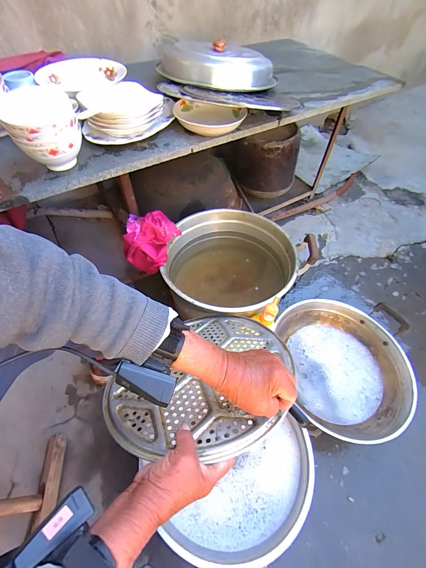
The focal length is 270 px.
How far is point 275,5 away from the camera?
115.7cm

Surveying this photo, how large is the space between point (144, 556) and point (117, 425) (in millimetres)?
329

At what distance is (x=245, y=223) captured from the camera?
2.851ft

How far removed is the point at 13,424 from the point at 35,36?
1.050 meters

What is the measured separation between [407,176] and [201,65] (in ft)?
4.211

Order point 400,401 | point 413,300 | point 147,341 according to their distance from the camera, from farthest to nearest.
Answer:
point 413,300 > point 400,401 > point 147,341

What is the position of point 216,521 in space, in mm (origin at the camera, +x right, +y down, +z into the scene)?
(7, 456, 514)

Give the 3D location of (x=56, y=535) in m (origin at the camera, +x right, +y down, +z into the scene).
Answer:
(-0.149, 0.240, 0.256)

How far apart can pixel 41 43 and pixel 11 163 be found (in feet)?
1.623

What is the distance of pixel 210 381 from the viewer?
1.119 ft

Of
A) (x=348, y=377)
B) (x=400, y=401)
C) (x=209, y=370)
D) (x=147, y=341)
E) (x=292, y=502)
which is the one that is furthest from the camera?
(x=348, y=377)

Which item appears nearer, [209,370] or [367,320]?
[209,370]

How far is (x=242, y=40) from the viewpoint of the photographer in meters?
1.085

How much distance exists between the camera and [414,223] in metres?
1.185

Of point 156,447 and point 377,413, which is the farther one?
point 377,413

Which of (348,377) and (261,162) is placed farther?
(261,162)

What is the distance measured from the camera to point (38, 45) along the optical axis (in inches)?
30.49

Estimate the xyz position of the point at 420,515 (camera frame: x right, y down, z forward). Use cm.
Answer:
(45.5, 50.8, 58.9)

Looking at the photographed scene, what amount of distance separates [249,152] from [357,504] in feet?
3.550

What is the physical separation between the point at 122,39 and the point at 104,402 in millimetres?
1085

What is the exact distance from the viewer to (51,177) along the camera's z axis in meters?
0.545

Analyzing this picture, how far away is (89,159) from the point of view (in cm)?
58.5

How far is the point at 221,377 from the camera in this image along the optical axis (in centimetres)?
33.9
